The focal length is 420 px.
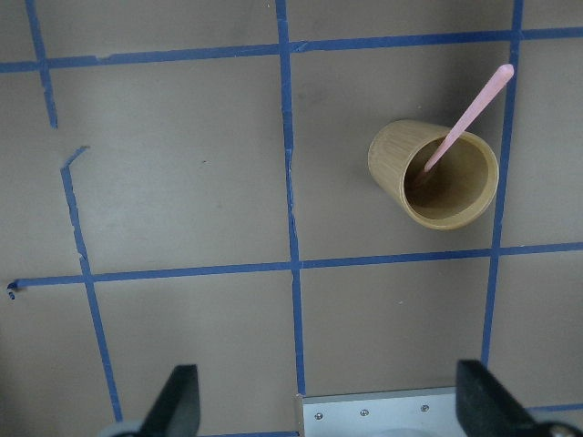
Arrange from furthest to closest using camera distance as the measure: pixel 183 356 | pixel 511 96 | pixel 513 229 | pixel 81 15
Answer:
pixel 183 356
pixel 513 229
pixel 511 96
pixel 81 15

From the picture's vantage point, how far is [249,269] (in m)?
0.503

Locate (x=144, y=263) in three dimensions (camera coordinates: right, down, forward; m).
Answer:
(-0.175, 0.053, 0.497)

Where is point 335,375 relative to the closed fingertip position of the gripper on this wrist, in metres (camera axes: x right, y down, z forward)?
(0.043, 0.147, 0.392)

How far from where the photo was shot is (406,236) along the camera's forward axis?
49.6cm

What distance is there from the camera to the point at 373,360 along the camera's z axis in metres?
0.547

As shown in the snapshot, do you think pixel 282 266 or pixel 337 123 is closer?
pixel 337 123

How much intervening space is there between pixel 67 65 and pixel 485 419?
0.470 meters

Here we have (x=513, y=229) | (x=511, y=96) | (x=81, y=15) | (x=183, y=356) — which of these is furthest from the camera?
(x=183, y=356)

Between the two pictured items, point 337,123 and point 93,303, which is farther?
point 93,303

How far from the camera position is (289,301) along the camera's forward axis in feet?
1.699

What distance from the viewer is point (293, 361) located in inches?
21.43

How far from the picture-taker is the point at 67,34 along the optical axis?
0.420m

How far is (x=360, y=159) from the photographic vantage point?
467 millimetres

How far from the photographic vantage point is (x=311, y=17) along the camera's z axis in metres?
0.422

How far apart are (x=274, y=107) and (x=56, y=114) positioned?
0.749ft

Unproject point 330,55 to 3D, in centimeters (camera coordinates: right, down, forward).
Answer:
(3.8, -16.7, 43.3)

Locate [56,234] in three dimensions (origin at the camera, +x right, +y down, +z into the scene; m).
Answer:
(-0.271, 0.018, 0.483)

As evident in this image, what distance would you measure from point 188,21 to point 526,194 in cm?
41.3

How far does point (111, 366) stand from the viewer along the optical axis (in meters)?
0.539

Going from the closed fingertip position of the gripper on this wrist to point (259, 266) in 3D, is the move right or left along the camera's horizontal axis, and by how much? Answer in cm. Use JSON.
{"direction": "left", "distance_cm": 5.2}

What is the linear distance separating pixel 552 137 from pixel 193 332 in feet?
1.558

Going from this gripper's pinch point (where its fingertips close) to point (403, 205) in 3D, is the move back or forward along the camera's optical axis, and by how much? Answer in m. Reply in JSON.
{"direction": "forward", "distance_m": 0.190}

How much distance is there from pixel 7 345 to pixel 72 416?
128 millimetres

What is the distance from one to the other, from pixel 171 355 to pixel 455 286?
365 mm

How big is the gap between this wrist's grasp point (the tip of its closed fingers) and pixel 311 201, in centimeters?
32.9
